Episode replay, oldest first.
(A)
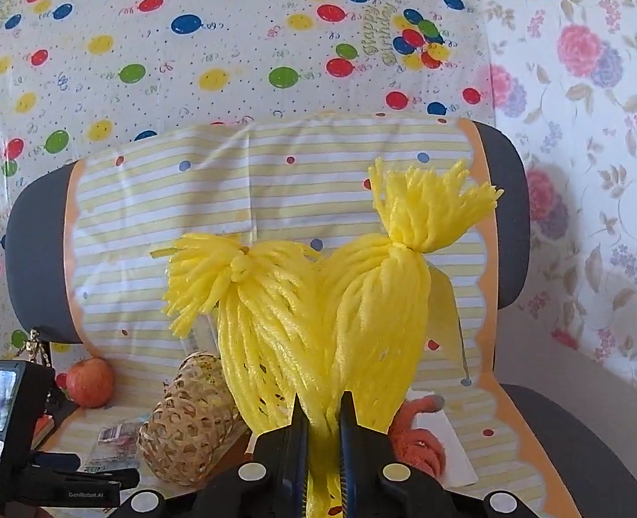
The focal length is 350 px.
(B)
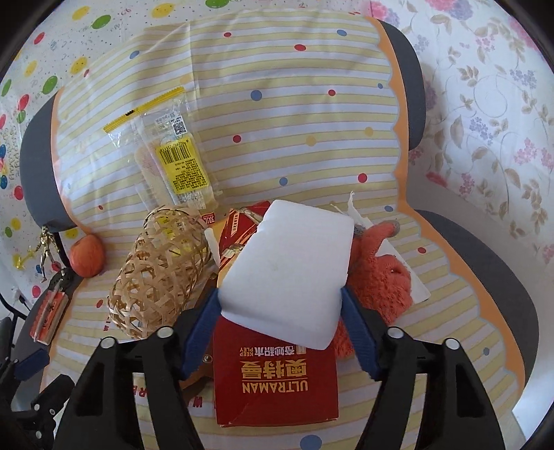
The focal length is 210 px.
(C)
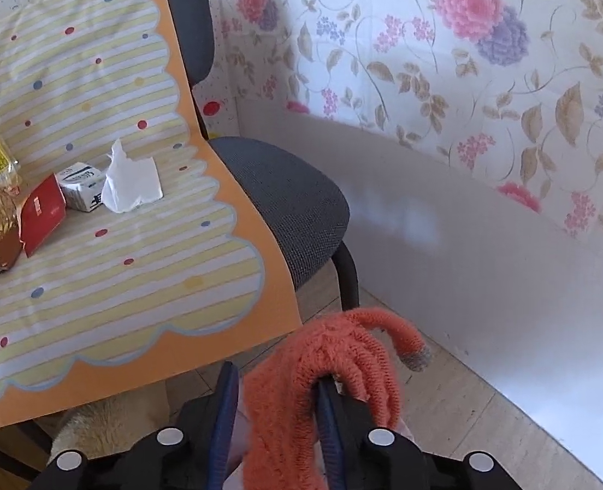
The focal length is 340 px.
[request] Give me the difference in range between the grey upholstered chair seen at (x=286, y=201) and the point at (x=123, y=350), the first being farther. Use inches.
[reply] about 4.2 inches
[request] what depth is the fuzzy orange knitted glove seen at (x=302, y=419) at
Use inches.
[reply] about 4.0 inches
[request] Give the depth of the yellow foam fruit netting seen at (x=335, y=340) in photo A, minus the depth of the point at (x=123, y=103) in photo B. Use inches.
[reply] -2.1 inches
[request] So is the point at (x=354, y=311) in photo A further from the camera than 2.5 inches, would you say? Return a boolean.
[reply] true
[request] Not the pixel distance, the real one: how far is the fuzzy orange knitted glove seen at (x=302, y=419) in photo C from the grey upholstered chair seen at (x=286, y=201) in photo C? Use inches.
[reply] about 9.5 inches
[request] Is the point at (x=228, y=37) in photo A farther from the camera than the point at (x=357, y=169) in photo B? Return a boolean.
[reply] true
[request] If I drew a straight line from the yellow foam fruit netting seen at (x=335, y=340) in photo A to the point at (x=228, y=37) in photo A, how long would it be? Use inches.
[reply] about 24.2 inches
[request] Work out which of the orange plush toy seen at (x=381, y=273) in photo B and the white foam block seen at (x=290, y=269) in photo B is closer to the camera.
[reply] the white foam block
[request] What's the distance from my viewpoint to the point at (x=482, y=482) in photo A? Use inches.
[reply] about 9.3 inches
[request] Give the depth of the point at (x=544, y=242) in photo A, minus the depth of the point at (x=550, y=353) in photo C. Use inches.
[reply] 5.0 inches
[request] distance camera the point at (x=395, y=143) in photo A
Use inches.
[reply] about 16.3 inches
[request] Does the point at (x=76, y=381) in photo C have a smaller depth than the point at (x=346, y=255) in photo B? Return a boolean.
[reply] false
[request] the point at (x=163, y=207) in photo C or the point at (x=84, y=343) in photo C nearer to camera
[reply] the point at (x=84, y=343) in photo C
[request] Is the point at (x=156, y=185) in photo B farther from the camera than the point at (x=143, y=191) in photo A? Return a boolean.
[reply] false
